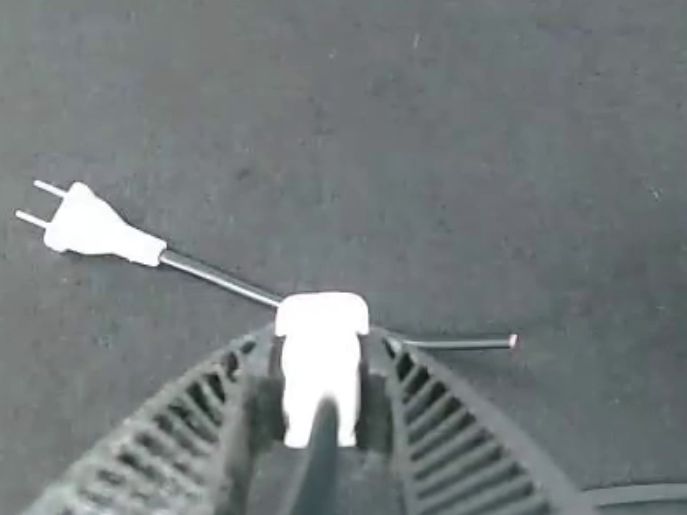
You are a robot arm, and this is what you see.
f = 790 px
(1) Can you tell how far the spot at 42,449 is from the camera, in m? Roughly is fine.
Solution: About 0.26 meters
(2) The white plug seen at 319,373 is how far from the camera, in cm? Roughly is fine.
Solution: About 12 centimeters
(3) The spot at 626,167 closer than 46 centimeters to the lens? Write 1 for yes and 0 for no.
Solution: 1
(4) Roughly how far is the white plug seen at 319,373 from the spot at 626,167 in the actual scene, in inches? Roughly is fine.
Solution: About 7 inches
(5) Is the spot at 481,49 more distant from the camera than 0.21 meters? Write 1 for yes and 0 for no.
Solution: 1
